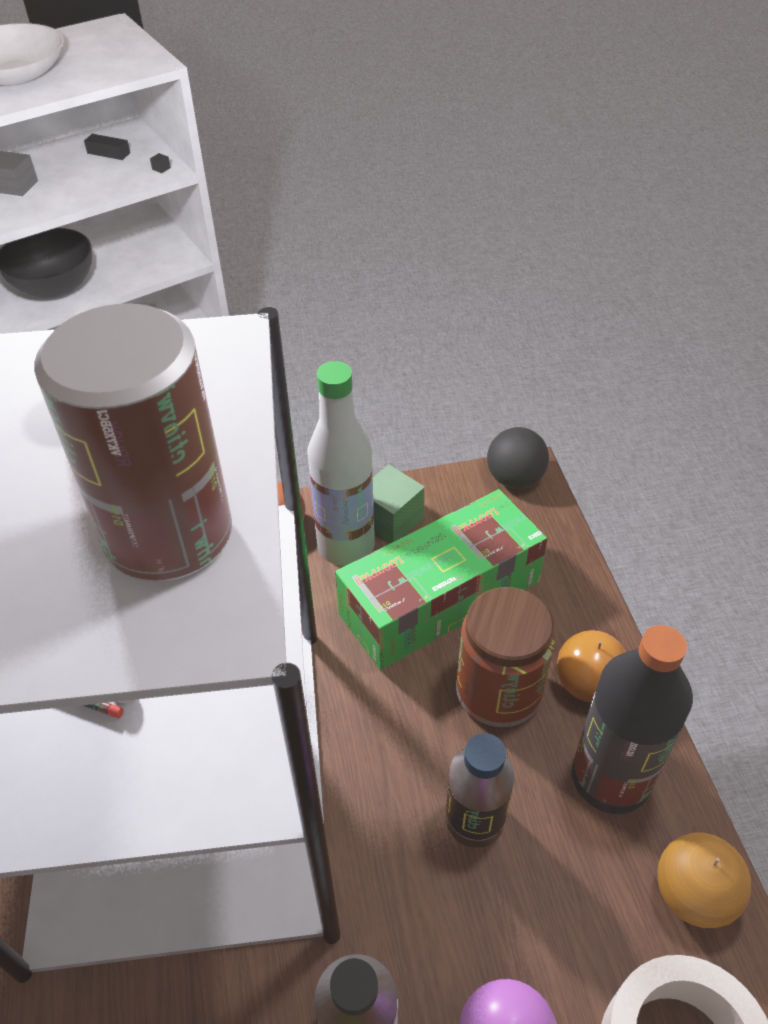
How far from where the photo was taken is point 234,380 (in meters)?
0.548

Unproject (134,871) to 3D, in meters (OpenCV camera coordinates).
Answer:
(-0.199, 0.286, 0.726)

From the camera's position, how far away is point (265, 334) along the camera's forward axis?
57.6 centimetres

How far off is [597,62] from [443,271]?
136.0 cm

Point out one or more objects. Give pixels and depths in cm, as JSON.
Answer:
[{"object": "ball", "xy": [518, 457], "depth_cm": 95.5}, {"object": "bottle", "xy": [341, 471], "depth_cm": 83.1}]

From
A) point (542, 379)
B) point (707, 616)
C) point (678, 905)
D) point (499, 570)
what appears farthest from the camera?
point (542, 379)

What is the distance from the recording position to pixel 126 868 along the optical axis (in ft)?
2.388

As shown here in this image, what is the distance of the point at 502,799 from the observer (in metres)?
0.683

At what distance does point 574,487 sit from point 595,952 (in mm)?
1226

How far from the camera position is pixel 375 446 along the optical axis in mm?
1917

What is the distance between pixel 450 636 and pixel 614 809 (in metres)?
0.217

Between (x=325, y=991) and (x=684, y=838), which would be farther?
(x=684, y=838)

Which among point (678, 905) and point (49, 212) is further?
point (49, 212)

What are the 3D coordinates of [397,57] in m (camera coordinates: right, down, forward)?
(0.047, -1.585, 3.181)

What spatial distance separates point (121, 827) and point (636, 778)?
0.388 meters

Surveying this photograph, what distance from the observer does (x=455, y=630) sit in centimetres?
88.2

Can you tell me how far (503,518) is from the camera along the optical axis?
2.896ft

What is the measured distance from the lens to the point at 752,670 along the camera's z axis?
61.05 inches
